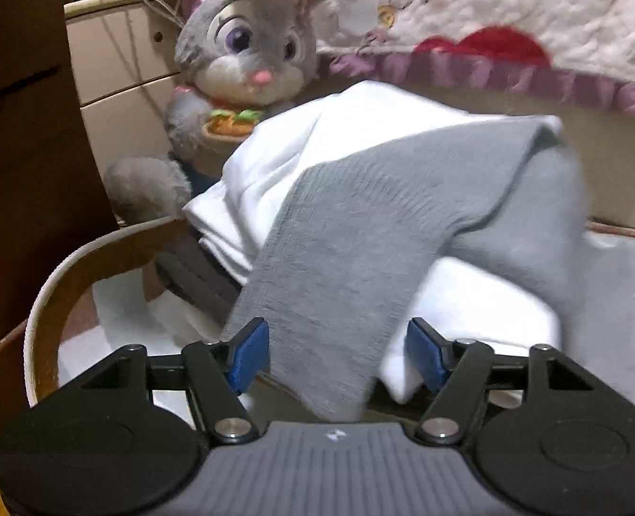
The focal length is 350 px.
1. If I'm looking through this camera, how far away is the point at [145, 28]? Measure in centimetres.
44.2 cm
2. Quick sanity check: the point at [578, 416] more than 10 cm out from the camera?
no
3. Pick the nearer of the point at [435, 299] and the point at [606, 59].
the point at [435, 299]
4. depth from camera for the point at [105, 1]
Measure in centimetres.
36.3 cm
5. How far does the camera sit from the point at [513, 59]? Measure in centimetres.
37.8 cm
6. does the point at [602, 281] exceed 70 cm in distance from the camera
no
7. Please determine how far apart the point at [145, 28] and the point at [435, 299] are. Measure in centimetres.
58.9 cm
